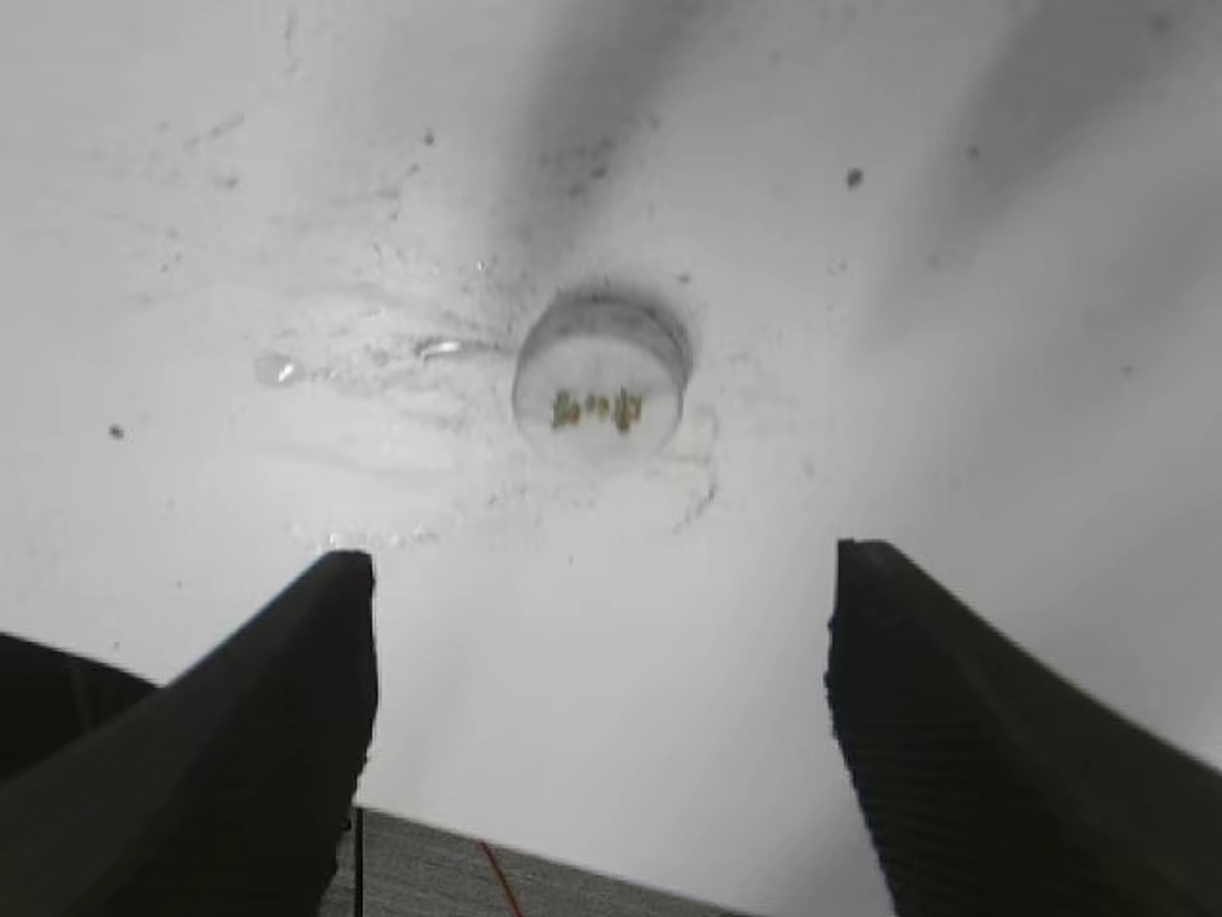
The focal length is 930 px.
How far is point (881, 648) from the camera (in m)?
0.101
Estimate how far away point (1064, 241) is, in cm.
14.8
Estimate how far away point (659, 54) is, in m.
0.136
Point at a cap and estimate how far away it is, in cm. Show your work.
Pixel: (600, 377)
Opposite edges: (576, 454), (634, 291)
Size in the image = √((634 - 576)² + (454 - 291)²) = 173 px
True size ≈ 3.0 cm
Depth = focal length × true size / size in the image = 930 × 3.0 / 173 = 16.1 cm
